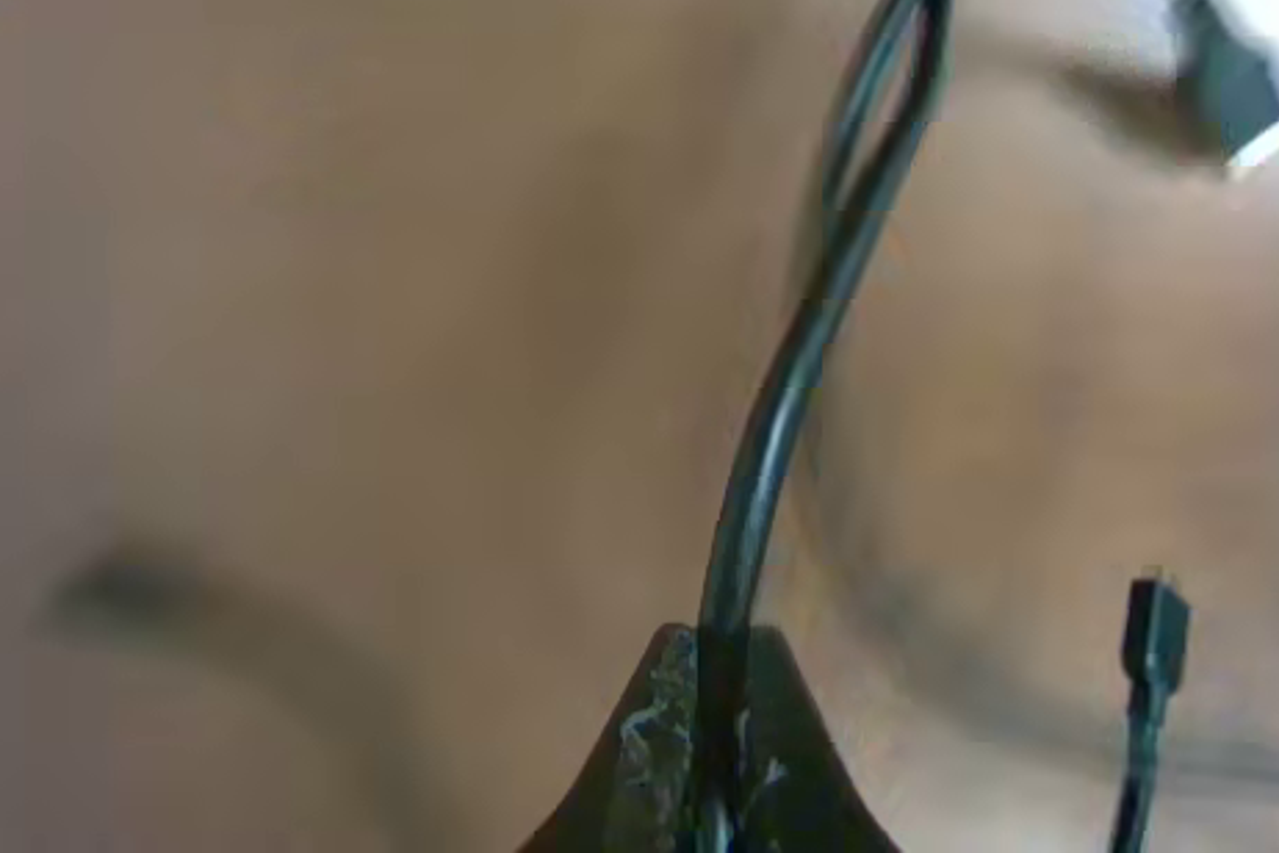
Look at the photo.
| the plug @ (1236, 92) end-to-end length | 0.043 m |
